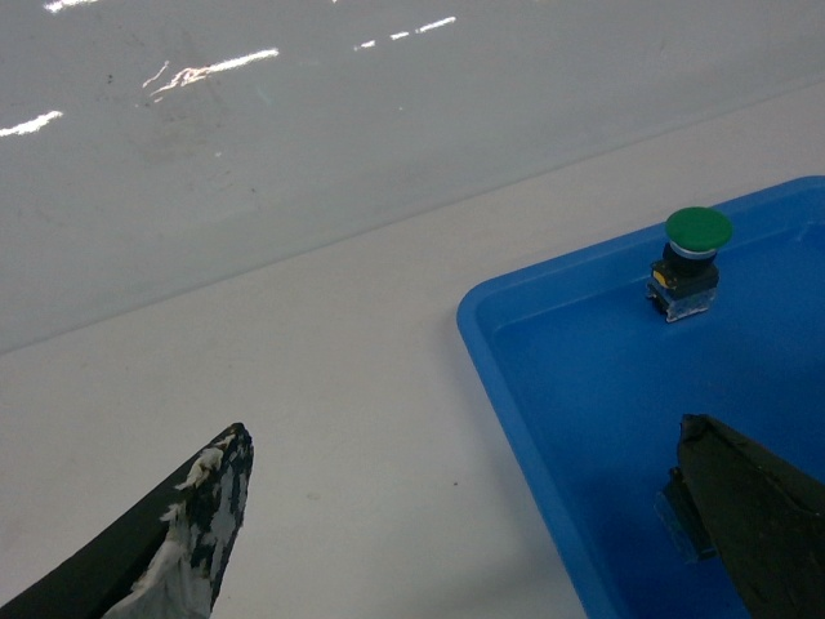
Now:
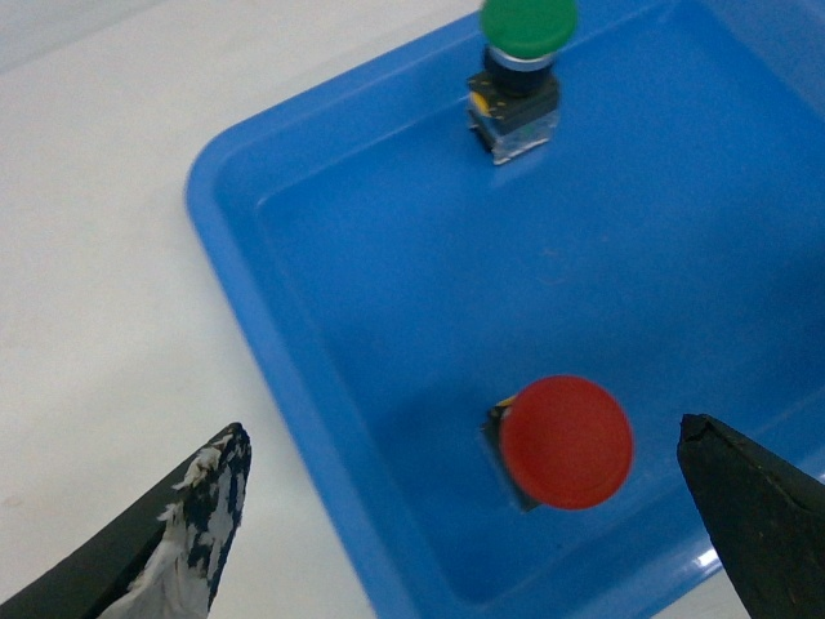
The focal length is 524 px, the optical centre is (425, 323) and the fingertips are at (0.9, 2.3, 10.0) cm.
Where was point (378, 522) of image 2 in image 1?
[590, 552]
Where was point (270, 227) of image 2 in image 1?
[502, 347]
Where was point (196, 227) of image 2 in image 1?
[462, 336]
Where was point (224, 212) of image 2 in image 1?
[481, 328]
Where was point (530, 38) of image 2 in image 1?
[700, 239]
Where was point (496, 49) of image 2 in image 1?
[676, 244]
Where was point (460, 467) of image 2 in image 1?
[641, 526]
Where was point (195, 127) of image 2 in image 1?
[452, 280]
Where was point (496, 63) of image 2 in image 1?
[675, 253]
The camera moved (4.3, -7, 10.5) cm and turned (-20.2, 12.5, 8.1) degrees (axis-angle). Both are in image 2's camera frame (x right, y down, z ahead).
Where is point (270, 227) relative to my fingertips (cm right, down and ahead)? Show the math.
In image 1: (502, 347)
Lens distortion: small
Corrected for the turn = (502, 347) rotated by (20.2, -12.5, -8.1) degrees = (376, 154)
Parallax in x = 376 - 270 = 106 px
Pixels from centre = 376 - 425 = -49 px
Depth = (focal length · move right - pixels from centre · move ahead) / parallax = (524 · 4.3 - (-49) · 10.5) / 106 = (2253.2 - (-514.5)) / 106 = 2767.7 / 106 = 26.1 cm
Right of the camera = (x - centre x) · depth / focal length = (270 - 425) · 26.1 / 524 = -7.7 cm
Down from the camera = (y - centre y) · depth / focal length = (227 - 323) · 26.1 / 524 = -4.8 cm
From the fingertips = (right, down, depth) - fingertips = (-7.7, -4.8, 26.1) - (0.9, 2.3, 10.0) = (-8.6, -7.1, 16.1) cm
Between the fingers? no
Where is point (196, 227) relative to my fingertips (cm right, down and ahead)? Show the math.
In image 1: (462, 336)
Lens distortion: small
Corrected for the turn = (462, 336) rotated by (20.2, -12.5, -8.1) degrees = (333, 147)
Parallax in x = 333 - 196 = 137 px
Pixels from centre = 333 - 425 = -92 px
Depth = (focal length · move right - pixels from centre · move ahead) / parallax = (524 · 4.3 - (-92) · 10.5) / 137 = (2253.2 - (-966)) / 137 = 3219.2 / 137 = 23.5 cm
Right of the camera = (x - centre x) · depth / focal length = (196 - 425) · 23.5 / 524 = -10.3 cm
Down from the camera = (y - centre y) · depth / focal length = (227 - 323) · 23.5 / 524 = -4.3 cm
From the fingertips = (right, down, depth) - fingertips = (-10.3, -4.3, 23.5) - (0.9, 2.3, 10.0) = (-11.2, -6.6, 13.5) cm
Between the fingers? no
